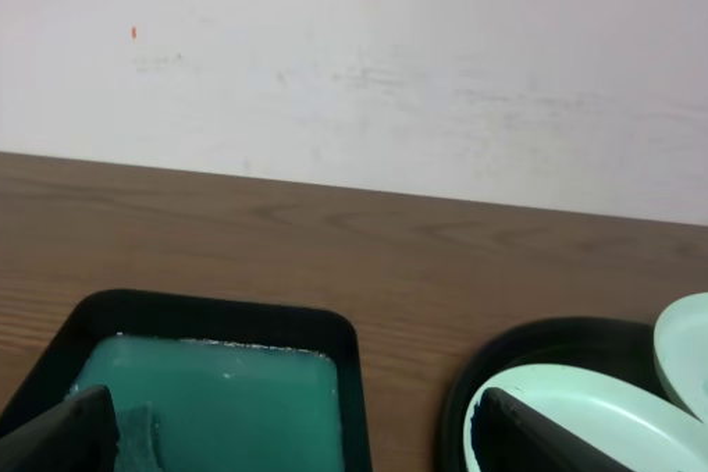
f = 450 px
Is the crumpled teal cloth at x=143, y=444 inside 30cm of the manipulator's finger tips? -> yes
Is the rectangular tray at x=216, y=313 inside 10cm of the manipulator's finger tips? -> no
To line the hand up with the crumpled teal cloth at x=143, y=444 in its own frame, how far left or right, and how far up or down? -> 8.0cm to the left, 12.6cm down
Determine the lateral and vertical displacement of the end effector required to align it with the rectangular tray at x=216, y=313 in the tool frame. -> 5.6cm to the left, 10.6cm down
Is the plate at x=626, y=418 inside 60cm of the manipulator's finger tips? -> yes
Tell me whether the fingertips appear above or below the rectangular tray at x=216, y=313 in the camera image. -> below
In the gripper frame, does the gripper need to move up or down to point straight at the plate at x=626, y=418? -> down
